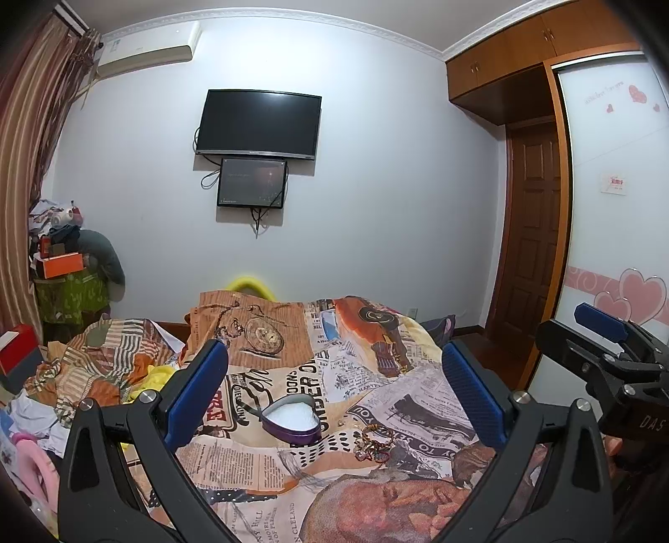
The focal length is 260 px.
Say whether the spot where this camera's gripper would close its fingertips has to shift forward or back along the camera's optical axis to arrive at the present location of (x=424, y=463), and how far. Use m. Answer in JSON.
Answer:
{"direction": "forward", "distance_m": 0.131}

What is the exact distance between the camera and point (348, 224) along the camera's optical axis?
1.66 meters

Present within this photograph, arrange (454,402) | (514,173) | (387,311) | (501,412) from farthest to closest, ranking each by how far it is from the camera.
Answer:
(514,173), (387,311), (454,402), (501,412)

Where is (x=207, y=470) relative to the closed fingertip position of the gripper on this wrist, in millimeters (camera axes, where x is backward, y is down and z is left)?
(-111, 245, 178)

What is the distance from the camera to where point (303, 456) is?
31.6 cm

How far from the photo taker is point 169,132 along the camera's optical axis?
1.21 m

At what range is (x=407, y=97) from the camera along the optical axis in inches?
62.11

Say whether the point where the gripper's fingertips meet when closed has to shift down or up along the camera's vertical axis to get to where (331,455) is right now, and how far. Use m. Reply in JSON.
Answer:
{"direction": "down", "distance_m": 0.227}

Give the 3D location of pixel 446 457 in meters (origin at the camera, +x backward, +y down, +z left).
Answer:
(-0.264, 0.264, -0.156)

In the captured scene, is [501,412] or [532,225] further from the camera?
[532,225]

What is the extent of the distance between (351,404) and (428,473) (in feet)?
0.71

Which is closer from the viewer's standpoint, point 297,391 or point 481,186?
point 297,391

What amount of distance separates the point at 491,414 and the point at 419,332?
2.876 ft

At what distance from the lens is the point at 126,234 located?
1.26 meters

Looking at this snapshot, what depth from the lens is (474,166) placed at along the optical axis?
1856mm

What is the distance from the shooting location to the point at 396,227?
176.1cm

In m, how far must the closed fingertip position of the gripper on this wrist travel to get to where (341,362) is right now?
0.51

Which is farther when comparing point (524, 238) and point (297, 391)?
point (524, 238)

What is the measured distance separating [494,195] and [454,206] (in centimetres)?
55.9

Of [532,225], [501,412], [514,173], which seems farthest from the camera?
[514,173]

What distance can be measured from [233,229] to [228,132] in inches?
23.84

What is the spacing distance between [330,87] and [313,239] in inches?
42.22

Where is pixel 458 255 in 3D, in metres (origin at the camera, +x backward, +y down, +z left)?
(-1.972, -0.113, -1.027)

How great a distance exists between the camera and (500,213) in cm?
197.3

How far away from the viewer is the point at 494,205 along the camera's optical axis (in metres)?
1.99

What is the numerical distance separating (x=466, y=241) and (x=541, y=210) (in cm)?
74.0

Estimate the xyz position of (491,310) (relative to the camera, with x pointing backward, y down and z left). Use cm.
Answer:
(-206.2, 38.9, -146.3)
